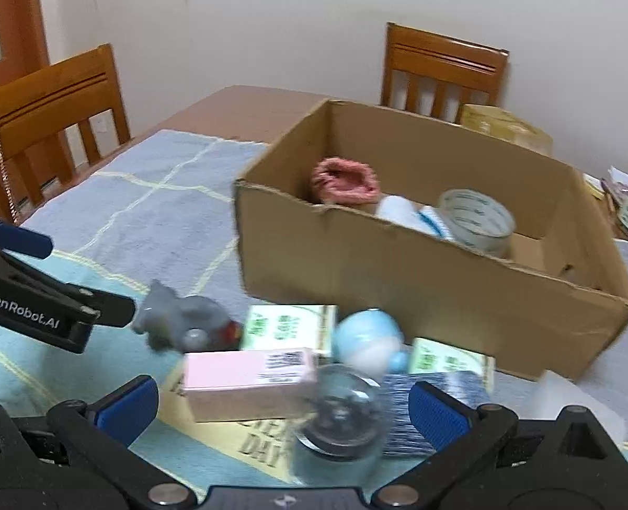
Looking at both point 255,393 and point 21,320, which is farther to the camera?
point 255,393

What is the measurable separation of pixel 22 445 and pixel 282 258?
9.03 inches

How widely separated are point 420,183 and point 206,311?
296mm

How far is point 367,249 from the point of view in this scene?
243mm

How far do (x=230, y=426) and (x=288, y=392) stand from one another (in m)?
0.049

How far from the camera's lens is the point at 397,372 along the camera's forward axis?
0.798 feet

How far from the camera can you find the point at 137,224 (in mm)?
381

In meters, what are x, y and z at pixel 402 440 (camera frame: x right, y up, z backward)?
(0.053, -0.107, -0.205)

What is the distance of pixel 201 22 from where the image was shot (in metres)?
1.259

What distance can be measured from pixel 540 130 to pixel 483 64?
0.678m

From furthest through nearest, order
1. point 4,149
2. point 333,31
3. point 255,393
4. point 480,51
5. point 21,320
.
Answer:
point 333,31 > point 480,51 > point 4,149 > point 255,393 > point 21,320

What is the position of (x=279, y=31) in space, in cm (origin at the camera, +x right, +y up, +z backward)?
(-10.6, 79.4, -120.7)

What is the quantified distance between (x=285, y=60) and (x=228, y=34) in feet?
0.818

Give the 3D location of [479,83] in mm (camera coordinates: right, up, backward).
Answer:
(518, 540, -1054)

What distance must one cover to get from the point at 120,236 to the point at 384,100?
40.96 inches

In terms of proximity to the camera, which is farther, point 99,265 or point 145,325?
point 99,265

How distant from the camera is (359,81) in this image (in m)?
1.241

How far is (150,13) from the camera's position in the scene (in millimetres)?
1282

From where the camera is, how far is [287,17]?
3.837 feet

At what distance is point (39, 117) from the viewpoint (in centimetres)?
62.2

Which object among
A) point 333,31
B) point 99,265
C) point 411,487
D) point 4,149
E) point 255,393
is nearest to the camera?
point 411,487

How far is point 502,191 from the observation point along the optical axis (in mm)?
401

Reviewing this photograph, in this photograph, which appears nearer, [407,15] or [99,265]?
[99,265]
